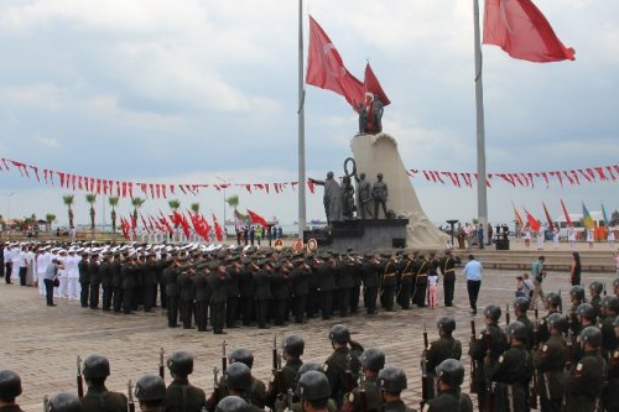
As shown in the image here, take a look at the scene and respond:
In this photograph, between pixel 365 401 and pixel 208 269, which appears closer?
pixel 365 401

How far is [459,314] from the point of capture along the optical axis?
17.2m

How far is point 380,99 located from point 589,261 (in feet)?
42.4

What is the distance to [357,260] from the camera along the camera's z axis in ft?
57.8

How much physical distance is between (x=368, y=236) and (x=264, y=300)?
15.9m

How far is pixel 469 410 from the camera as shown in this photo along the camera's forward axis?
17.3ft

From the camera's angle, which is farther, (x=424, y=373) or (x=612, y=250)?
(x=612, y=250)

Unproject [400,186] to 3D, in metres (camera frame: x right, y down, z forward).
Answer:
(4.42, -0.96, 33.81)

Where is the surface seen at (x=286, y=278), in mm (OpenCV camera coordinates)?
(-503, 1628, 15728)

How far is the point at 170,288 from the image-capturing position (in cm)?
1588

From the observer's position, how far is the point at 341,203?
31829 mm

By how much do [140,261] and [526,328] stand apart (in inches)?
510

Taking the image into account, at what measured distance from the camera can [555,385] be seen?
681 centimetres

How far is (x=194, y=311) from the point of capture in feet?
52.7

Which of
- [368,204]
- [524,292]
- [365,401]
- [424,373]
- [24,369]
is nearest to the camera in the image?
[365,401]

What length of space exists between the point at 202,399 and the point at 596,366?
355 cm

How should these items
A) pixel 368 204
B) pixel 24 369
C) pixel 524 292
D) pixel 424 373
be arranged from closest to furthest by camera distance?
pixel 424 373 → pixel 24 369 → pixel 524 292 → pixel 368 204

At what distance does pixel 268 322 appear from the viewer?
16.4 m

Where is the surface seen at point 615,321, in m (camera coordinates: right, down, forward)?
(3.20, 1.20, 7.19)

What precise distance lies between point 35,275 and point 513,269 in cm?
1866

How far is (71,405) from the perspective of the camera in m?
4.18

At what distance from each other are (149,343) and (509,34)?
62.2 ft

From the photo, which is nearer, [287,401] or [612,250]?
[287,401]
